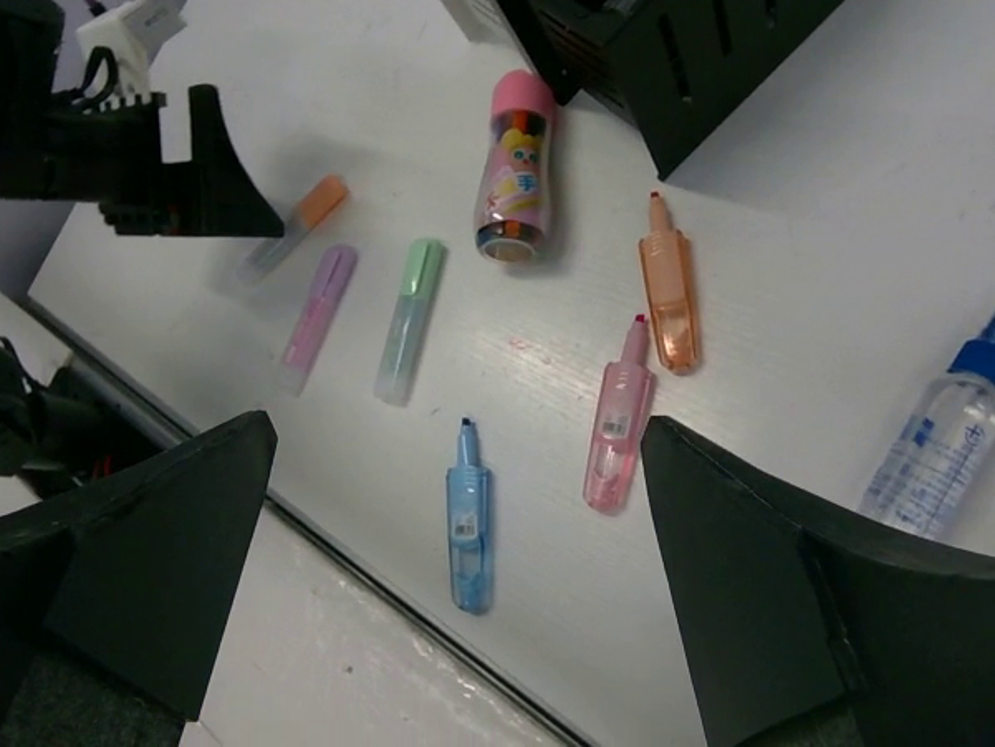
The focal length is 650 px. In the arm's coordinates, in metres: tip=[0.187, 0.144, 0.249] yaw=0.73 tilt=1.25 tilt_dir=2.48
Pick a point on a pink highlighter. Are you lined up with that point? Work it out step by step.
Pink highlighter: pixel (624, 400)
Spot straight below the gripper: (676, 510)
Error right in the picture ≈ -0.020 m
Error up in the picture ≈ 0.060 m
Picture right, in the arm's axes = (cos(yaw), sin(yaw)) = (cos(0.73), sin(0.73)) = (0.745, 0.667)
Picture up, in the arm's axes = (-sin(yaw), cos(yaw)) = (-0.667, 0.745)
Move = error right · picture right + error up · picture up = -0.020 · (0.745, 0.667) + 0.060 · (-0.667, 0.745) = (-0.055, 0.031) m
Goal = tip + move = (0.187, 0.144) + (-0.055, 0.031) = (0.132, 0.175) m
Distance to move = √((-0.055)² + 0.031²) = 0.063 m
Lined up (within 0.02 m)? 0.063 ≥ 0.02, so no
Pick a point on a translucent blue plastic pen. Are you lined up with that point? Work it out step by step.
Translucent blue plastic pen: pixel (467, 481)
Spot straight below the gripper: (676, 510)
Error right in the picture ≈ -0.120 m
Error up in the picture ≈ 0.020 m
Picture right, in the arm's axes = (cos(yaw), sin(yaw)) = (cos(0.73), sin(0.73)) = (0.745, 0.667)
Picture up, in the arm's axes = (-sin(yaw), cos(yaw)) = (-0.667, 0.745)
Move = error right · picture right + error up · picture up = -0.120 · (0.745, 0.667) + 0.020 · (-0.667, 0.745) = (-0.103, -0.065) m
Goal = tip + move = (0.187, 0.144) + (-0.103, -0.065) = (0.084, 0.079) m
Distance to move = √((-0.103)² + (-0.065)²) = 0.122 m
Lined up (within 0.02 m)? 0.122 ≥ 0.02, so no
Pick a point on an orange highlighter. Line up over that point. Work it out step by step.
Orange highlighter: pixel (666, 254)
Spot straight below the gripper: (676, 510)
Error right in the picture ≈ 0.011 m
Error up in the picture ≈ 0.142 m
Picture right, in the arm's axes = (cos(yaw), sin(yaw)) = (cos(0.73), sin(0.73)) = (0.745, 0.667)
Picture up, in the arm's axes = (-sin(yaw), cos(yaw)) = (-0.667, 0.745)
Move = error right · picture right + error up · picture up = 0.011 · (0.745, 0.667) + 0.142 · (-0.667, 0.745) = (-0.087, 0.113) m
Goal = tip + move = (0.187, 0.144) + (-0.087, 0.113) = (0.100, 0.257) m
Distance to move = √((-0.087)² + 0.113²) = 0.143 m
Lined up to begin with (within 0.02 m)? 0.143 ≥ 0.02, so no
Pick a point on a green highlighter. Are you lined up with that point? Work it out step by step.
Green highlighter: pixel (426, 254)
Spot straight below the gripper: (676, 510)
Error right in the picture ≈ -0.152 m
Error up in the picture ≈ 0.178 m
Picture right, in the arm's axes = (cos(yaw), sin(yaw)) = (cos(0.73), sin(0.73)) = (0.745, 0.667)
Picture up, in the arm's axes = (-sin(yaw), cos(yaw)) = (-0.667, 0.745)
Move = error right · picture right + error up · picture up = -0.152 · (0.745, 0.667) + 0.178 · (-0.667, 0.745) = (-0.232, 0.031) m
Goal = tip + move = (0.187, 0.144) + (-0.232, 0.031) = (-0.045, 0.175) m
Distance to move = √((-0.232)² + 0.031²) = 0.234 m
Lined up (within 0.02 m)? 0.234 ≥ 0.02, so no
